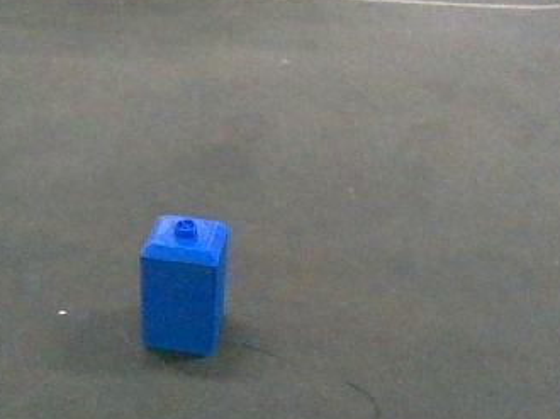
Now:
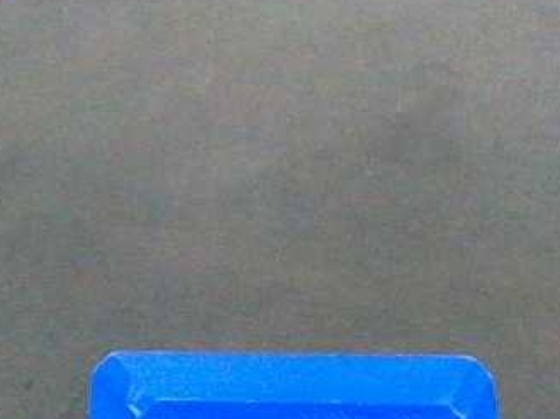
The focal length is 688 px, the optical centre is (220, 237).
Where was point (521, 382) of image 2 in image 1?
[251, 307]
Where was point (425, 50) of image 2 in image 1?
[247, 106]
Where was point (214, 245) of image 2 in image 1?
[36, 216]
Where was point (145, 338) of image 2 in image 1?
out of view
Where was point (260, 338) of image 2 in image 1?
[56, 274]
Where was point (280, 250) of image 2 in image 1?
[90, 221]
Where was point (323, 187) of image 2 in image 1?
[136, 185]
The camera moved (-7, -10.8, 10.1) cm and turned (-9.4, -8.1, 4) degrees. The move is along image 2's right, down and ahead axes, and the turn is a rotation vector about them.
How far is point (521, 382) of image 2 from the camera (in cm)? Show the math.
In image 1: (251, 307)
Lens distortion: small
Without the rotation = (251, 307) rotated by (9.4, 8.1, -4) degrees = (351, 188)
Parallax in y = 188 - 382 = -194 px
Pixels from centre = 188 - 237 = -49 px
Depth = (focal length × move down - pixels from centre × move ahead) / parallax = (688 × (-10.8) - (-49) × 10.1) / (-194) = (-7430.4 - (-494.9)) / (-194) = -6935.5 / (-194) = 35.8 cm
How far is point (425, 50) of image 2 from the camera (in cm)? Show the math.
In image 1: (247, 106)
Lens distortion: small
Without the rotation = (247, 106) rotated by (9.4, 8.1, -4) degrees = (335, -24)
Parallax in x = 335 - 425 = -90 px
Pixels from centre = 335 - 220 = 115 px
Depth = (focal length × move right - pixels from centre × move ahead) / parallax = (688 × (-7) - 115 × 10.1) / (-90) = (-4816 - 1161.5) / (-90) = -5977.5 / (-90) = 66.4 cm
